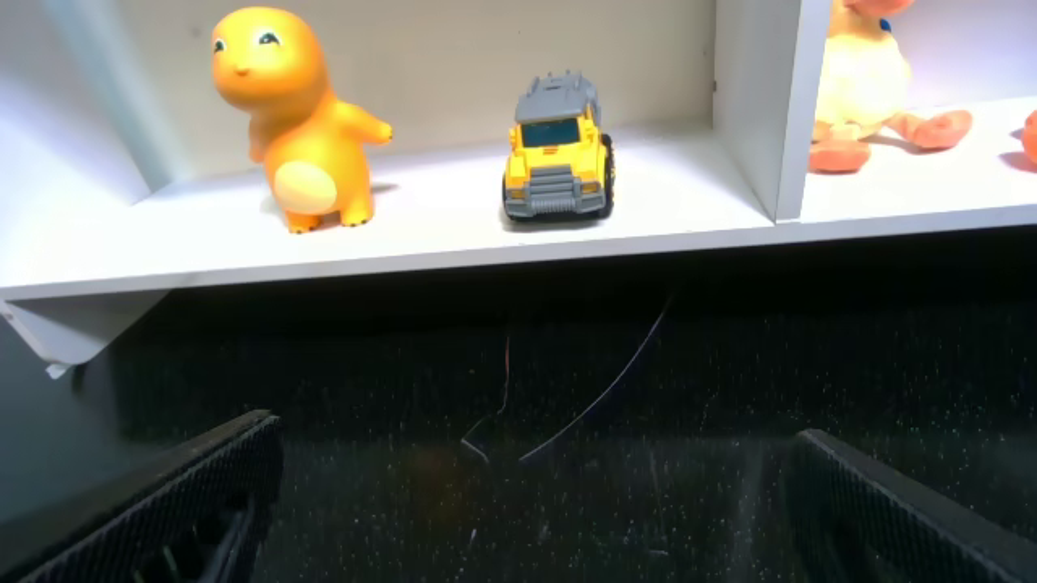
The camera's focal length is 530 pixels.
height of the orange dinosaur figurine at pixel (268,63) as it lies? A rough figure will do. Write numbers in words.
Thirteen centimetres.
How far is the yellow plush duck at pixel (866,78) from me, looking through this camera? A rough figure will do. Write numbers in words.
Thirty-one centimetres.
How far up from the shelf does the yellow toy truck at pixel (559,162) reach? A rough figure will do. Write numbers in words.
Seven centimetres.
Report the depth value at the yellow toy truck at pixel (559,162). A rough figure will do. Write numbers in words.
Twenty-eight centimetres.
